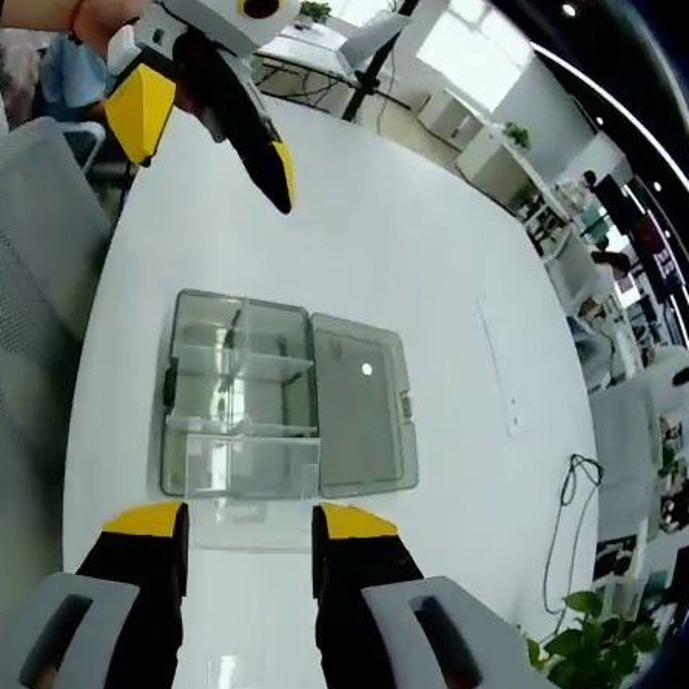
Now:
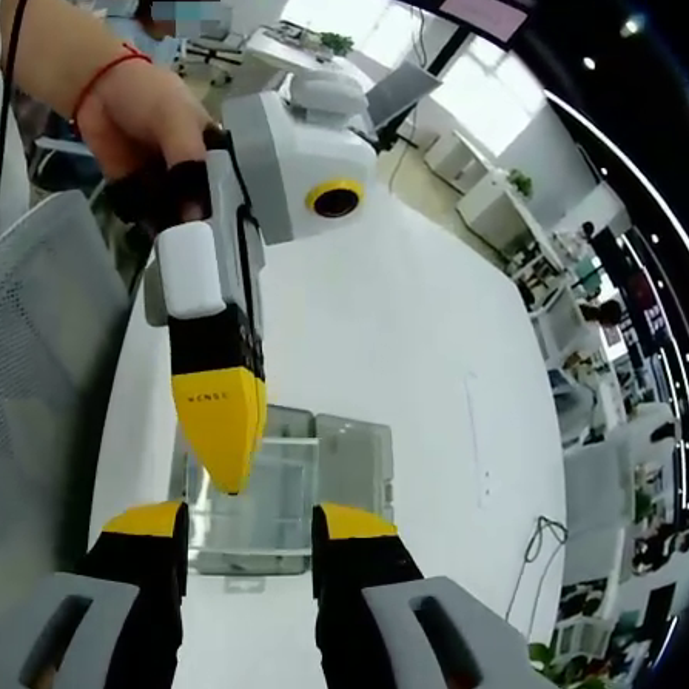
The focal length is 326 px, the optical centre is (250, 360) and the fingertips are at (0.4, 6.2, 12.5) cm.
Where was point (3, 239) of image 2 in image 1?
out of view
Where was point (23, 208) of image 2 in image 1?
[2, 140]
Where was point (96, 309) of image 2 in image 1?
[77, 241]
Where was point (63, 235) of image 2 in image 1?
[40, 158]
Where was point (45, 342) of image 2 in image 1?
[22, 262]
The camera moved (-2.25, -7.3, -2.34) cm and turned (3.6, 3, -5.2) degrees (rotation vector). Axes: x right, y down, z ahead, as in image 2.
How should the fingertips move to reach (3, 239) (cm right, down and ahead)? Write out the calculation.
Same point in image 1: out of view, so can't triangulate
Depth by eye ~ 16.6 cm
Right of the camera ~ -17.0 cm
Down from the camera ~ -8.3 cm
From the fingertips = (right, down, depth) - fingertips = (-17.0, -8.3, 16.6) - (0.4, 6.2, 12.5) = (-17.4, -14.5, 4.1) cm
Would the fingertips close on that exact spot? no
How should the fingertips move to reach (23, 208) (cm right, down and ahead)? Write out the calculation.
Same point in image 1: (2, 140)
Lens distortion: too large to triangulate
Depth by eye ~ 19.1 cm
Right of the camera ~ -17.9 cm
Down from the camera ~ -11.9 cm
From the fingertips = (right, down, depth) - fingertips = (-17.9, -11.9, 19.1) - (0.4, 6.2, 12.5) = (-18.3, -18.1, 6.6) cm
Would the fingertips close on that exact spot? no
